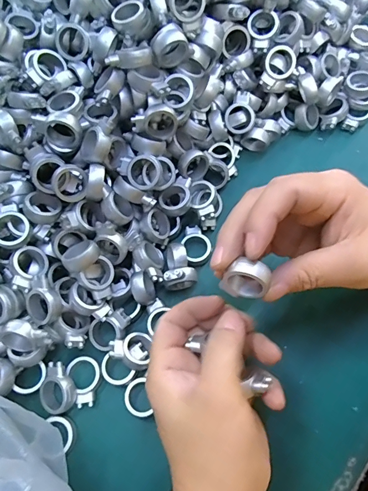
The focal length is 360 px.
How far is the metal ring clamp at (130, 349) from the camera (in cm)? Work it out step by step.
Edge pixels: (109, 351), (149, 351)
Real size ≈ 2.9 cm
Size in pixels = 149 - 109 = 40 px
Distance from the camera = focal length * real size / size in pixels = 360 * 2.9 / 40 = 26.1 cm
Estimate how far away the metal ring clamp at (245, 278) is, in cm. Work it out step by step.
Edge pixels: (220, 280), (271, 280)
Real size ≈ 2.8 cm
Size in pixels = 271 - 220 = 51 px
Distance from the camera = focal length * real size / size in pixels = 360 * 2.8 / 51 = 19.8 cm
